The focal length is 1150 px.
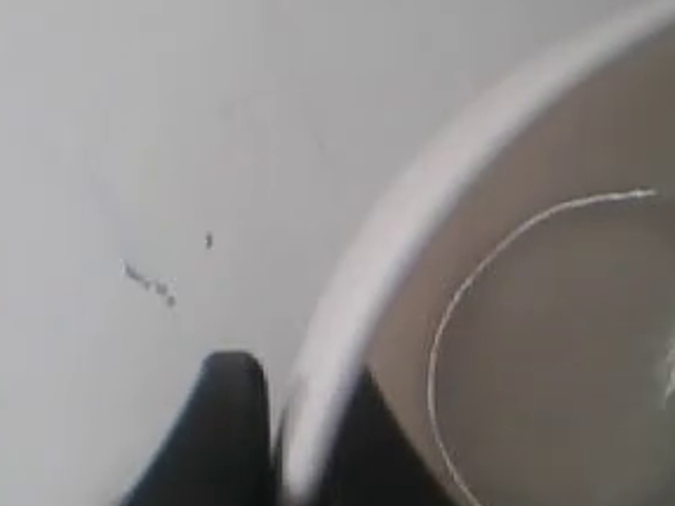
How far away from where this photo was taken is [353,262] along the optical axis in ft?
0.880

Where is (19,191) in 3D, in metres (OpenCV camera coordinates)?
(-0.073, -0.014, 0.263)

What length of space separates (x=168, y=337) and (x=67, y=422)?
0.030m

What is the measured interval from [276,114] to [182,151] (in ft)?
0.077

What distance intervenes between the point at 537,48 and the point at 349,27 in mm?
44

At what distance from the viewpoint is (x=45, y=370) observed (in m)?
0.266

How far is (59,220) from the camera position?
0.264m

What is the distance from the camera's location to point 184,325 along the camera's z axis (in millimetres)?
269

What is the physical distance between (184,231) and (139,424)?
0.045 metres

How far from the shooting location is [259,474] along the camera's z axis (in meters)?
0.098

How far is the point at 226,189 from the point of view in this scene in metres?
0.267

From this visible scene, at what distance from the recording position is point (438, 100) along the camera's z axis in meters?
0.270

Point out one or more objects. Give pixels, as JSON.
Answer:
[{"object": "small white bowl", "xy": [647, 349]}]

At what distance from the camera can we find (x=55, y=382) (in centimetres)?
26.7

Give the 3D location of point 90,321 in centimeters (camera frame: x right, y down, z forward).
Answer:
(-5.7, 1.6, 26.7)
